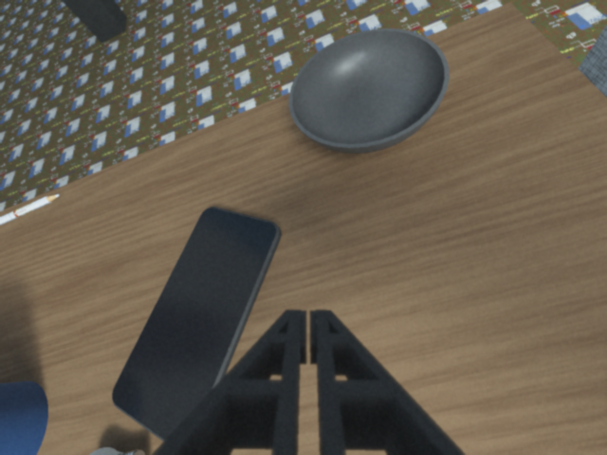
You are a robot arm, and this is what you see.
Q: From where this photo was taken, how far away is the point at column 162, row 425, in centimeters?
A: 18.3 centimeters
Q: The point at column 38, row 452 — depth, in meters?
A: 0.208 meters
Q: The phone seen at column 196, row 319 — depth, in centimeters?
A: 20.5 centimeters
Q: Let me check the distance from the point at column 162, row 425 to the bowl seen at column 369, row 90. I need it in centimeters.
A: 29.6 centimeters
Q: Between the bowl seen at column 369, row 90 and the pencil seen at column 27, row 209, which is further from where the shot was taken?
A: the pencil
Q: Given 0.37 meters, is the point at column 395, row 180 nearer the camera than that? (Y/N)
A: Y
